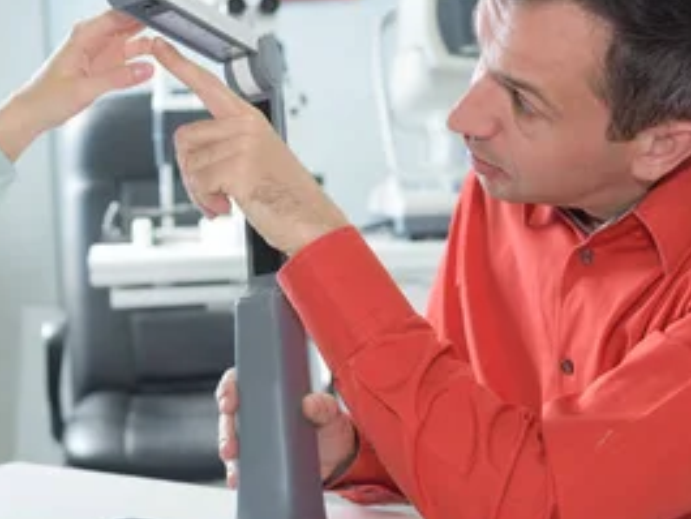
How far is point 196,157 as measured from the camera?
46.4 inches

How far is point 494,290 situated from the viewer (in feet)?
4.95

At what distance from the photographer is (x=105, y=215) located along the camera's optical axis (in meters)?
3.05

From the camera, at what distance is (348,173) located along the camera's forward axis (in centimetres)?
365

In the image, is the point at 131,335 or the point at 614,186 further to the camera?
the point at 131,335

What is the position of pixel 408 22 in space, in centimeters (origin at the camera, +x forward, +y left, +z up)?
(266, -11, 44)

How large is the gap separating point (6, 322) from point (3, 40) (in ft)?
2.57

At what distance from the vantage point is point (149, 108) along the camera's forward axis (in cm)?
311

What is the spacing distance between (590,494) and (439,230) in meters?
1.71

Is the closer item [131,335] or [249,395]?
[249,395]

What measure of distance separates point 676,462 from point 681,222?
0.26m

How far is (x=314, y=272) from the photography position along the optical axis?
114cm

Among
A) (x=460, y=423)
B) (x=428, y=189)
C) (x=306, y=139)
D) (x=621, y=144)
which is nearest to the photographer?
(x=460, y=423)

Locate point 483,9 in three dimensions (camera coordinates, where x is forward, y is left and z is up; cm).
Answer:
(137, -13, 24)

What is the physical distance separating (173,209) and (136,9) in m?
1.86

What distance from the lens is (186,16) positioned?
42.7 inches

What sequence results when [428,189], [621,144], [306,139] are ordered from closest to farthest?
[621,144] < [428,189] < [306,139]

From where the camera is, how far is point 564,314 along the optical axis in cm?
139

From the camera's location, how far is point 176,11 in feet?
3.53

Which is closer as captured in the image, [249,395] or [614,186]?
[249,395]

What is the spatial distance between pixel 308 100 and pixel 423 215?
3.13 ft

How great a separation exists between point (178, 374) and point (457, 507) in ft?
6.64

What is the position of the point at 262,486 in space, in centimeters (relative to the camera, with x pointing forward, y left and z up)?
(113, 7, -18)
